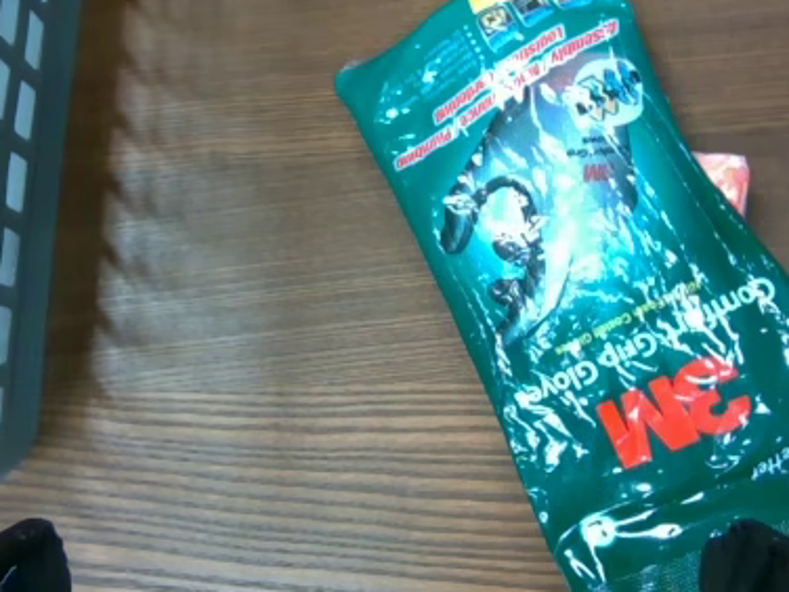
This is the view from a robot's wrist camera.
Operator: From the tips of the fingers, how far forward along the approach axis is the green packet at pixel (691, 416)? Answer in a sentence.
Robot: Counting only the direction the gripper points, the green packet is ahead of the jaw tips by 6.1 inches.
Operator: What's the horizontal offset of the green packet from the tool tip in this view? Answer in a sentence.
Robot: Taken left-right from the claw, the green packet is located 4.7 inches to the right.
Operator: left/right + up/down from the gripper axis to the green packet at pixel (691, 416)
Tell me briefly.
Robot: Go 4.7 inches to the right and 3.3 inches down.
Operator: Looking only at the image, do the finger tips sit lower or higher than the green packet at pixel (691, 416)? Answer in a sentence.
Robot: The finger tips are lower in the image.
